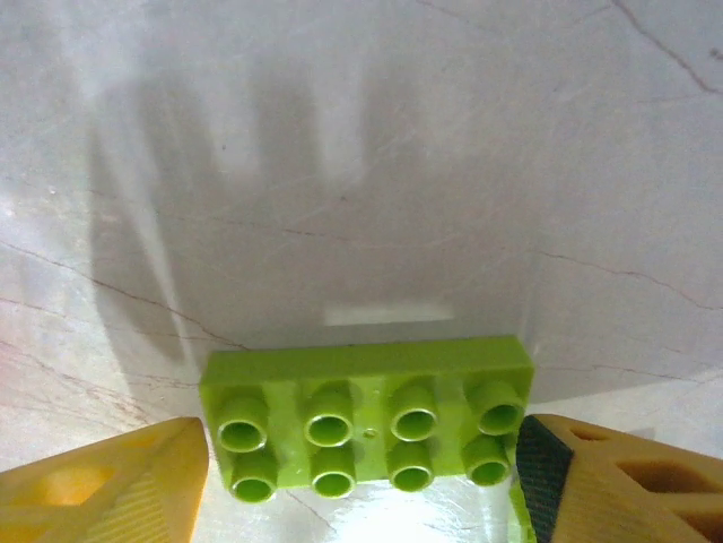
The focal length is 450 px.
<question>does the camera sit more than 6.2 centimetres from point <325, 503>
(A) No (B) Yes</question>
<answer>B</answer>
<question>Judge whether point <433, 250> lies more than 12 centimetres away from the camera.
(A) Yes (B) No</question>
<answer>B</answer>
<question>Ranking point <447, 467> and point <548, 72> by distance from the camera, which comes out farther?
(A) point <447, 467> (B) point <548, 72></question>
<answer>A</answer>
